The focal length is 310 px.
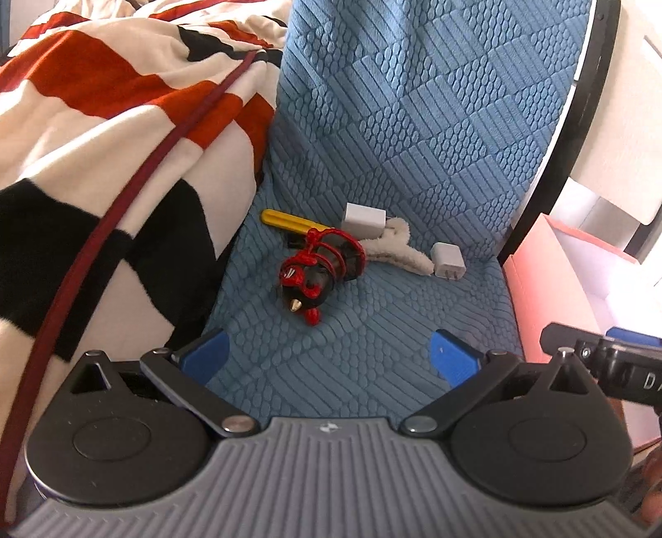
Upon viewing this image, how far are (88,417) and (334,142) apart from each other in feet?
1.175

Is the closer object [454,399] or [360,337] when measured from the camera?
[454,399]

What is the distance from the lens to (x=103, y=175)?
164 mm

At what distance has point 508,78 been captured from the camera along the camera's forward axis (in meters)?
0.275

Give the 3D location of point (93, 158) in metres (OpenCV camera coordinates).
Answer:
(-0.163, -0.070, 0.158)

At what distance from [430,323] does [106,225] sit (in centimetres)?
33.4

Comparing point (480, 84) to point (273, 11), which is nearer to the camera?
point (480, 84)

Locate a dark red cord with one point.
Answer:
[123, 198]

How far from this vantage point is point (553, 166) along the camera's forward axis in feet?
1.130

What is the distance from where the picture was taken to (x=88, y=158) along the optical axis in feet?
0.509

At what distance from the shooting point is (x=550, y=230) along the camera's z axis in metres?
0.337

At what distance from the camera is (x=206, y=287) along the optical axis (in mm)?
286

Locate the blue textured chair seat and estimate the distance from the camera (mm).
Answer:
(364, 331), 325 mm

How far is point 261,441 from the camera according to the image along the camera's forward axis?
5.5 centimetres

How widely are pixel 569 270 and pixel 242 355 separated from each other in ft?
1.221

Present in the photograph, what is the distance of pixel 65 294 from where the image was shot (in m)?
0.121

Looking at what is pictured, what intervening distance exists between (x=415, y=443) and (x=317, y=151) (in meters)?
0.350

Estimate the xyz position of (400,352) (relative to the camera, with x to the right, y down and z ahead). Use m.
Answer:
(0.073, 0.097, 0.313)

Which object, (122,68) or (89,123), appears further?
(122,68)
